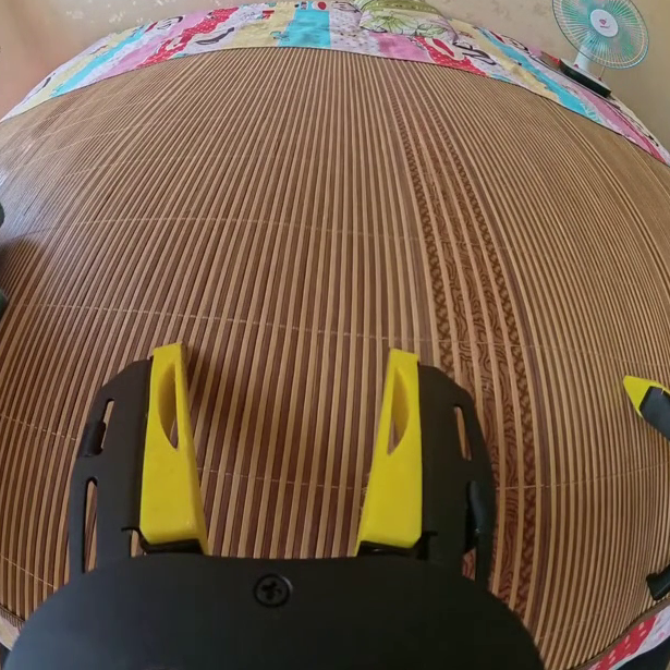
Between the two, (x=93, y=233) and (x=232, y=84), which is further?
(x=232, y=84)

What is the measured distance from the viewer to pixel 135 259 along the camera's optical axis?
0.217m

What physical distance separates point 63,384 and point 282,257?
0.633 feet

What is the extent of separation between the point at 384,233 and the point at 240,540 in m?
0.245

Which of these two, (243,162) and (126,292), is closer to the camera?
(126,292)

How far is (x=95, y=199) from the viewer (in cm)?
25.1

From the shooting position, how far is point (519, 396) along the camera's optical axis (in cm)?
19.7

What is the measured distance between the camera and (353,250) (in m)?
0.240

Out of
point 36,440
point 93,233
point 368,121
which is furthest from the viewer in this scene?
point 368,121

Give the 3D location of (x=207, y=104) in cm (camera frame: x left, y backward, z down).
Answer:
(17.3, -35.4, -34.5)

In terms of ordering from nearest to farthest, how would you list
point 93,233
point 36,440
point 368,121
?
point 36,440 → point 93,233 → point 368,121

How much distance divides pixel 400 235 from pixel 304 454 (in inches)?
7.42

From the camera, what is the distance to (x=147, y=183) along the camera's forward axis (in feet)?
0.864

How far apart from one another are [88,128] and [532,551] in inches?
29.79

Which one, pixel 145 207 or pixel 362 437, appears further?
pixel 145 207

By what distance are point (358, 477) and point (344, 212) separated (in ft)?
0.687

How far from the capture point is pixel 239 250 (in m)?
0.230

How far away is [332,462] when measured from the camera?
6.59 inches

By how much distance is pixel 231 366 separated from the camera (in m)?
0.186

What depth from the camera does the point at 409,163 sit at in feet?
1.003

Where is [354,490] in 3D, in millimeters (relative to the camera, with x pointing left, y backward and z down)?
(-13, -161, 88)

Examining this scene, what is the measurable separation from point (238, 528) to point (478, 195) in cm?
36.0

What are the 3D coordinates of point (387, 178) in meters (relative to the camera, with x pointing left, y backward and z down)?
(-0.056, -0.289, -0.157)
